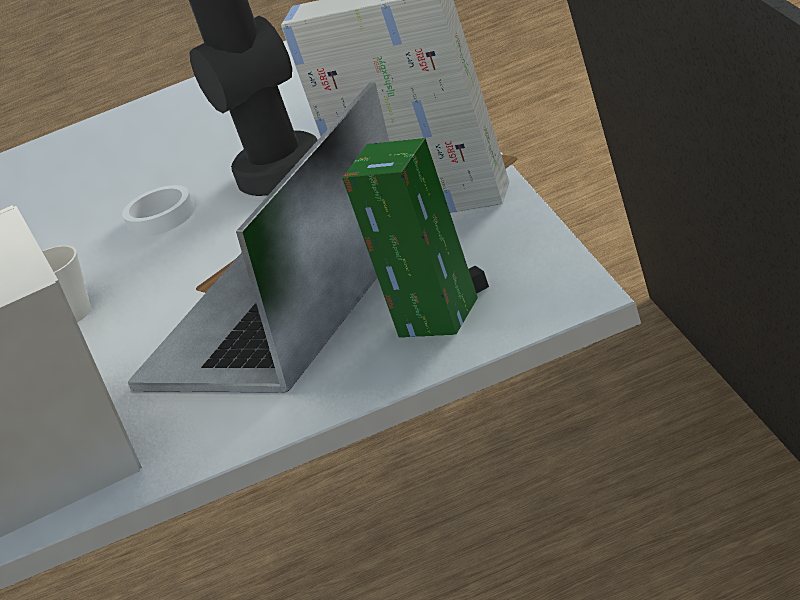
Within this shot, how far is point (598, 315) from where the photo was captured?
6.796 feet

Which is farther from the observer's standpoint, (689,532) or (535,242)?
(689,532)

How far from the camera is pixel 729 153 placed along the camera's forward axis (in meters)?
2.638

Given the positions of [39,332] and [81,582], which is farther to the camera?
[81,582]

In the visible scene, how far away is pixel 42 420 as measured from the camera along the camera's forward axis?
2.018 meters

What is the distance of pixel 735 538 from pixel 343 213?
92.5 centimetres

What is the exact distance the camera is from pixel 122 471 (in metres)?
2.073

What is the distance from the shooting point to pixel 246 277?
2.369 meters

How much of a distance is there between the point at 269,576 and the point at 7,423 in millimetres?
1126

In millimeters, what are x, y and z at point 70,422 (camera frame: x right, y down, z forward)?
(-343, 128, 2030)

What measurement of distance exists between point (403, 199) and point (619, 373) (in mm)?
1293

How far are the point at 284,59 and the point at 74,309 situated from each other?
1.398 ft

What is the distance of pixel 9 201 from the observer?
2838 millimetres

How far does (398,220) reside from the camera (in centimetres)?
206.6

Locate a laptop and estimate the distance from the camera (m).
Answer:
[286, 273], 2.103 m

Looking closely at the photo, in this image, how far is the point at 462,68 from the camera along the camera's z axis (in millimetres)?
2279

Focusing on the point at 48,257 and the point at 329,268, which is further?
the point at 48,257

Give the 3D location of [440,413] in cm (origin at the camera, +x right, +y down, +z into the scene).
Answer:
(6.9, 19.4, 332.8)
